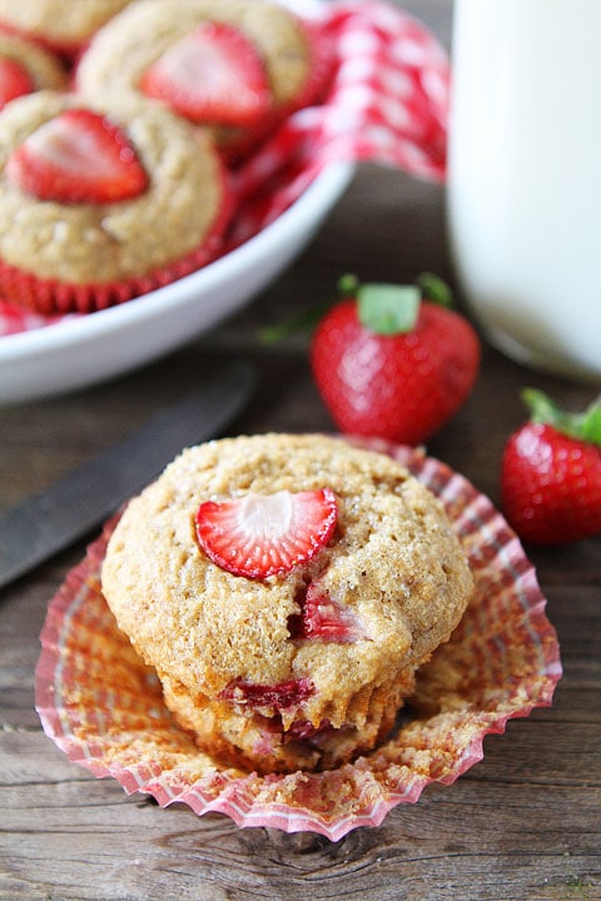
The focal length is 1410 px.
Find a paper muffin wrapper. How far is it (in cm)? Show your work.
Position in the image: (347, 794)
Endpoints: (46, 733), (557, 647)
Apparent size = sqrt((557 - 46)^2 + (733 - 647)^2) = 518 px
Real size ≈ 10.7 cm
Distance from the camera = focal length * real size / apparent size = 1410 * 10.7 / 518 = 29.1 cm
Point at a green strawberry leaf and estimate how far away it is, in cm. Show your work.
Position in the image: (388, 308)
Endpoints: (357, 305), (418, 309)
Apparent size = sqrt((418 - 357)^2 + (309 - 305)^2) = 61 px
Real size ≈ 1.5 cm
Distance from the camera = focal length * real size / apparent size = 1410 * 1.5 / 61 = 34.7 cm
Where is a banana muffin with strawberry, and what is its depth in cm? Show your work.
Position in the image: (284, 595)
Endpoints: (104, 562), (457, 622)
Apparent size = sqrt((457 - 104)^2 + (622 - 562)^2) = 358 px
Real size ≈ 7.1 cm
Distance from the camera = focal length * real size / apparent size = 1410 * 7.1 / 358 = 28.0 cm
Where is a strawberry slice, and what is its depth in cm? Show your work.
Position in the image: (78, 160)
Endpoints: (9, 157), (143, 168)
Apparent size = sqrt((143 - 9)^2 + (168 - 157)^2) = 134 px
Real size ≈ 3.3 cm
Distance from the camera = focal length * real size / apparent size = 1410 * 3.3 / 134 = 34.7 cm
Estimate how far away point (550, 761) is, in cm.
29.3
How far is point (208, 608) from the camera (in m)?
0.274
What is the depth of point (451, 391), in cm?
34.9
